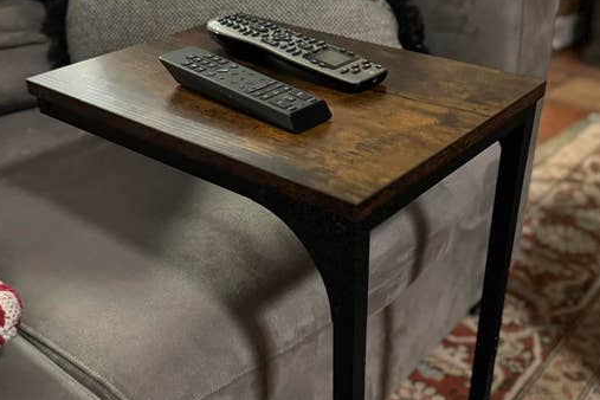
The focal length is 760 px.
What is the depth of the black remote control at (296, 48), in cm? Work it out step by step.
Edge pixels: (212, 18), (381, 83)
Actual span parallel to the image plane: about 17.6 cm
Apparent span = sqrt((381 - 212)^2 + (83 - 18)^2) = 181 px
Depth = focal length * actual span / apparent span = 760 * 17.6 / 181 = 73.9 cm
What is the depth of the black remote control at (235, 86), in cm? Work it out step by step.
Edge pixels: (161, 54), (323, 124)
Actual span parallel to the image plane: about 15.8 cm
Apparent span = sqrt((323 - 161)^2 + (124 - 54)^2) = 176 px
Depth = focal length * actual span / apparent span = 760 * 15.8 / 176 = 68.2 cm
